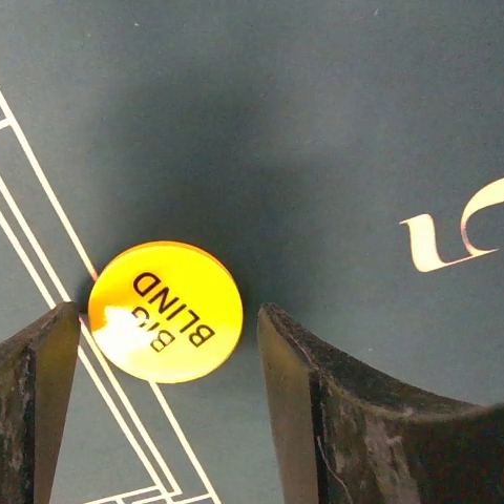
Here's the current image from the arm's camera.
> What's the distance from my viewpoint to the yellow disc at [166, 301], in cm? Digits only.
14.7
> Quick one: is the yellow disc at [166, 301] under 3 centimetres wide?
No.
